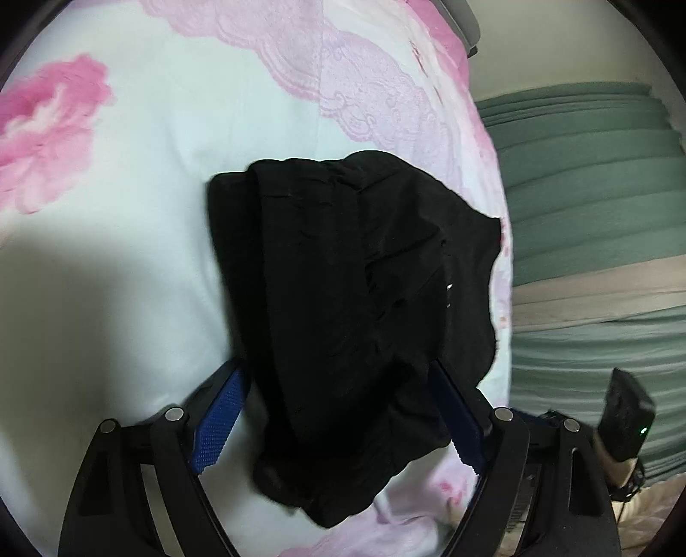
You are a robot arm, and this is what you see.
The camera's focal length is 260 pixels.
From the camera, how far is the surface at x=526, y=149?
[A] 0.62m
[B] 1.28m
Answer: B
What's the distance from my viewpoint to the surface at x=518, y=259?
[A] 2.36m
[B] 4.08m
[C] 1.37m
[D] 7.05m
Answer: C
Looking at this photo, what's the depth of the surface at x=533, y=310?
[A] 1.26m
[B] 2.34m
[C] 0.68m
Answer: A
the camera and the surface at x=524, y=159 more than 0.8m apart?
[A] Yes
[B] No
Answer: A
